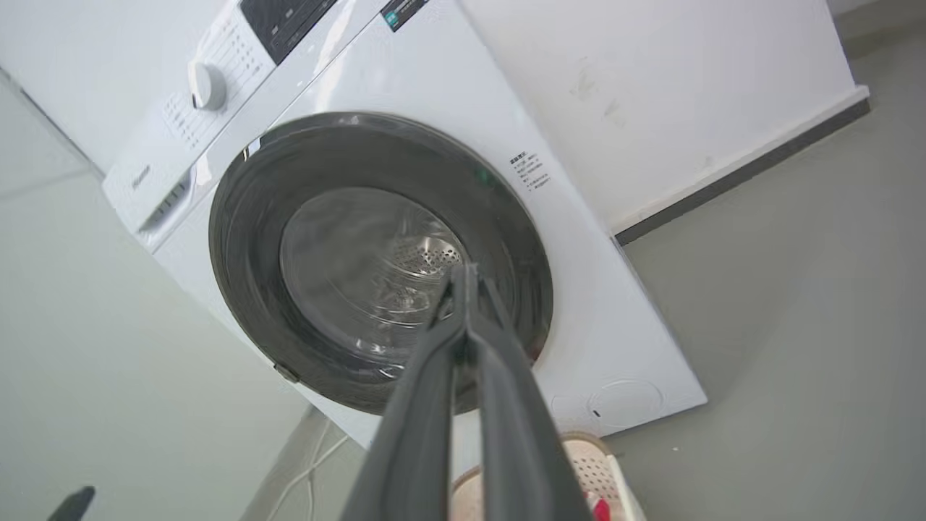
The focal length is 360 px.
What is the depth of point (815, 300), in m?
0.587
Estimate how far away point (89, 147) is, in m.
1.148
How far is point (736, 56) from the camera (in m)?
0.809
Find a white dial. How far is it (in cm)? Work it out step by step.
Location: (207, 82)
Edges: (206, 64), (206, 109)
Apparent size = 109 - 64 = 45 px
True size ≈ 5.1 cm
Depth = focal length * true size / apparent size = 360 * 5.1 / 45 = 40.8 cm
